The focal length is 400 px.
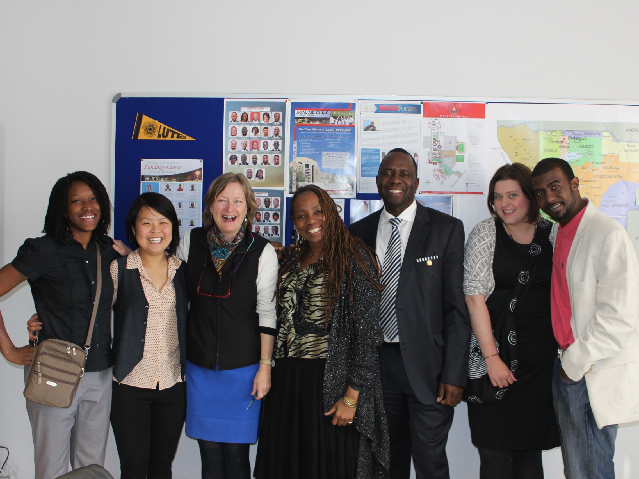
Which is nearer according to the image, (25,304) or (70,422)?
(70,422)

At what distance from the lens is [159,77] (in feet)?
8.65

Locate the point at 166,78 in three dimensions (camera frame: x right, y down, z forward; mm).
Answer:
(-994, -1044, 2632)

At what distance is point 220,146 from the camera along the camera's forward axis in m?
2.59

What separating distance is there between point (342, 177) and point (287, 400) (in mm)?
1365

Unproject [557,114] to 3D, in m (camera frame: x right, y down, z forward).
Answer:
(1.47, -0.77, 2.43)

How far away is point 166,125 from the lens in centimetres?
262

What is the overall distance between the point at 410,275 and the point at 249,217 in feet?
2.71

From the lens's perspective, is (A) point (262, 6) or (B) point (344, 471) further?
(A) point (262, 6)

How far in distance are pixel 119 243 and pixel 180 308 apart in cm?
49

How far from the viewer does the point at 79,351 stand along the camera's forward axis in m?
1.77

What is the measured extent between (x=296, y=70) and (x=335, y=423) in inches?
80.9

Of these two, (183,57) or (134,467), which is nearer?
(134,467)

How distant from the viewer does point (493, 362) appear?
6.04 ft

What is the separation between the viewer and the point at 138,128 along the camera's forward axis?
2633 millimetres

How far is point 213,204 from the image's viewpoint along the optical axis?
1.92 meters

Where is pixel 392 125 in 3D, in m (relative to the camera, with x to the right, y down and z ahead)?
(0.46, -0.71, 2.49)

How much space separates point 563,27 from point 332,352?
243 centimetres

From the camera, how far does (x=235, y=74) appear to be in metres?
2.59

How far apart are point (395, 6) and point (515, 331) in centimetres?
204

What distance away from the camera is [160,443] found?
1.87 meters
